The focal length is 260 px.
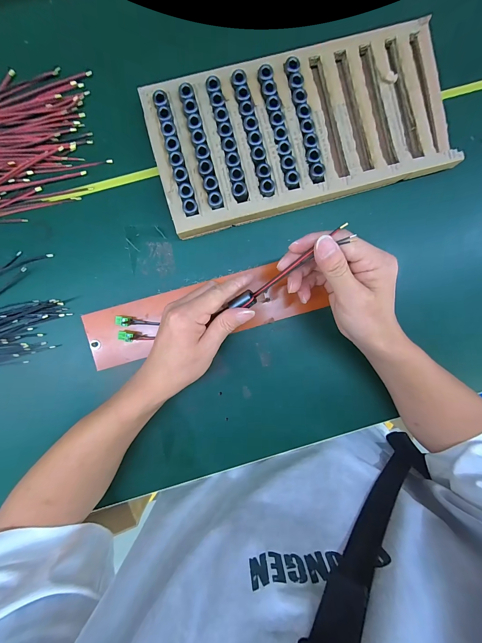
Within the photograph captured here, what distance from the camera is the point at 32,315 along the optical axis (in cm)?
32.3

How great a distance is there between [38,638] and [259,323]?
0.319 m

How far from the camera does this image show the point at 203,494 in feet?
1.024

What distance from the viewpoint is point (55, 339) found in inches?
13.10

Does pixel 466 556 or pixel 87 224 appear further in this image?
pixel 87 224

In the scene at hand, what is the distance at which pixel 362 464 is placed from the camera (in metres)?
0.312

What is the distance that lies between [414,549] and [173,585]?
7.34 inches

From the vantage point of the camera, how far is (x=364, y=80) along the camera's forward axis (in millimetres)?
317

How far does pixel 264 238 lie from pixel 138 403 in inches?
9.83

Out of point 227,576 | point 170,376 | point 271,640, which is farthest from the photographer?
point 170,376

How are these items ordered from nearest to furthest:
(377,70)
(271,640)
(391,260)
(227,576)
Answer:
(271,640) < (227,576) < (391,260) < (377,70)

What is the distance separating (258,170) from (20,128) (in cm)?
29.4

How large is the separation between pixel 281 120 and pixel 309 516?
41.6 cm

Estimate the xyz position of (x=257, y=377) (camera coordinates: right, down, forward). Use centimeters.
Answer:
(2.1, 7.4, 34.2)

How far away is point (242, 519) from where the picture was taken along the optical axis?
23.4cm

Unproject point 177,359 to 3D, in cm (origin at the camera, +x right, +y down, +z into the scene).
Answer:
(-6.2, 3.7, 25.4)

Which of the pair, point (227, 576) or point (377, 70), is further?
point (377, 70)

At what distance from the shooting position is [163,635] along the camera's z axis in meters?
0.175

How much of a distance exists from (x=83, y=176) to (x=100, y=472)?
1.156ft

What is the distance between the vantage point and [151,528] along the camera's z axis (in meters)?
0.263

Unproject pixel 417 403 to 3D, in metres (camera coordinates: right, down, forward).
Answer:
(0.198, 0.092, 0.293)

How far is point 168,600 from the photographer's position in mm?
193

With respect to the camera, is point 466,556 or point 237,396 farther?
point 237,396
